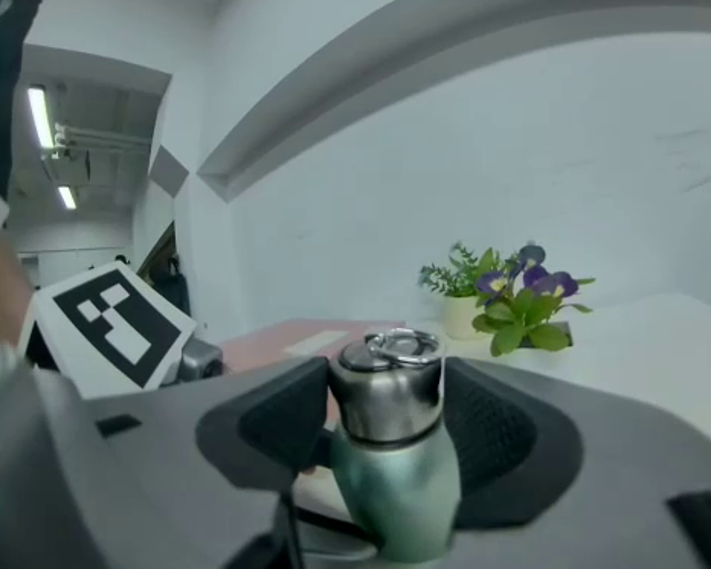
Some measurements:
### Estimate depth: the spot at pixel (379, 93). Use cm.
49.9 cm.

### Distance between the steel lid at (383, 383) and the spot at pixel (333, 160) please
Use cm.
68.4 cm.

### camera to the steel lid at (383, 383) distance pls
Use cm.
10.1 cm.

